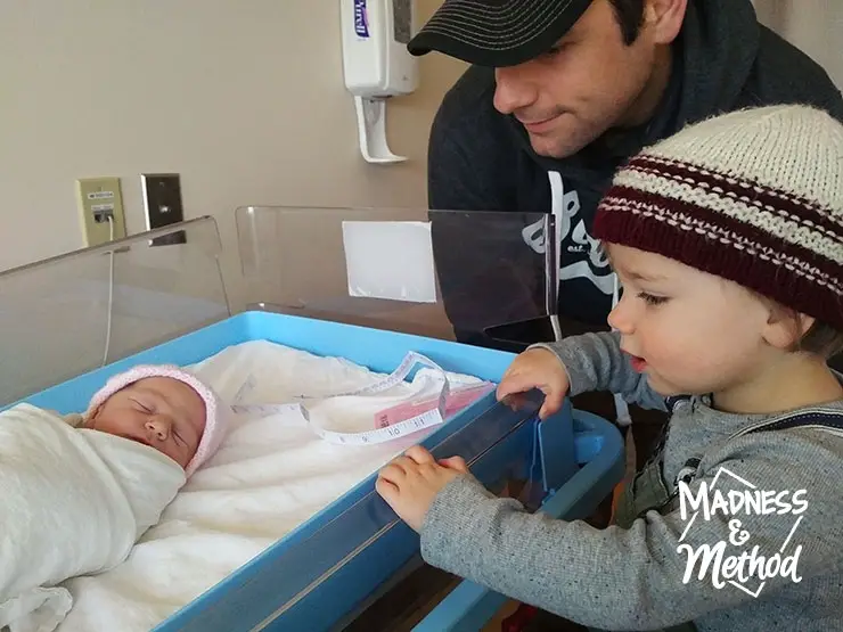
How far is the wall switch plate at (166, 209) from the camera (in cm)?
121.2
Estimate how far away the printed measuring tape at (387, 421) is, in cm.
95.0
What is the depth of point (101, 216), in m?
1.13
